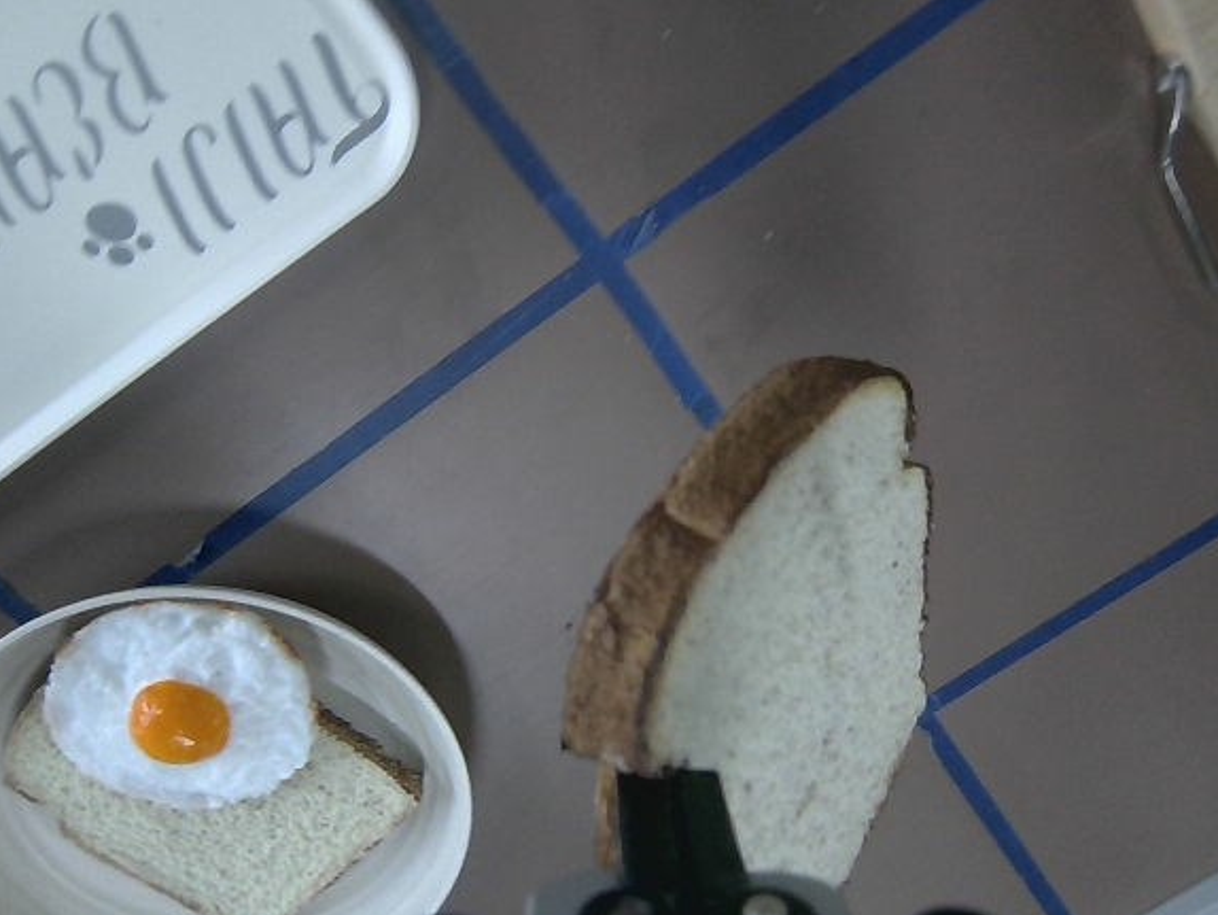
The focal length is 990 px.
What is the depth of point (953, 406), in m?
0.364
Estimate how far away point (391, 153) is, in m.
0.300
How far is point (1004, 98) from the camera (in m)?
0.322
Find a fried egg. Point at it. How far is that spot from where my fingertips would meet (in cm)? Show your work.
Where the fingertips would meet: at (666, 829), depth ≈ 16.0 cm
Fried egg: at (177, 701), depth ≈ 34.3 cm
Ahead = object depth − fingertip depth = 34.3 − 16.0 = 18.3 cm
Right of the fingertips ≈ -15.7 cm
Down from the fingertips ≈ 2.2 cm
Distance = √(ahead² + right² + down²) = √(18.3² + (-15.7)² + 2.2²) = 24.2 cm
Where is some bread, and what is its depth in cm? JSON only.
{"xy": [747, 644], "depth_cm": 16.4}
